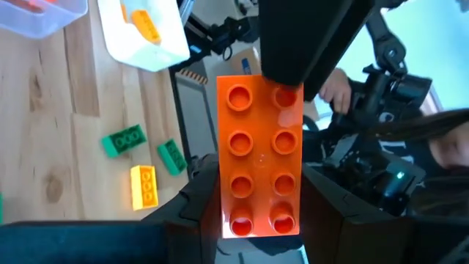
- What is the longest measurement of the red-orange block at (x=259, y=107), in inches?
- 2.5 inches
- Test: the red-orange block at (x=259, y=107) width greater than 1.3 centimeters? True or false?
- true
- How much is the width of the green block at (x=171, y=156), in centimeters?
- 3.4 centimeters
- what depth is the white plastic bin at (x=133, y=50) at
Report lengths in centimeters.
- 40.4 centimeters
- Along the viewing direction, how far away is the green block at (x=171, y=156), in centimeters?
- 44.4 centimeters
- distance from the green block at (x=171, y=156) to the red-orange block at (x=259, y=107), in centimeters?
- 38.3 centimeters
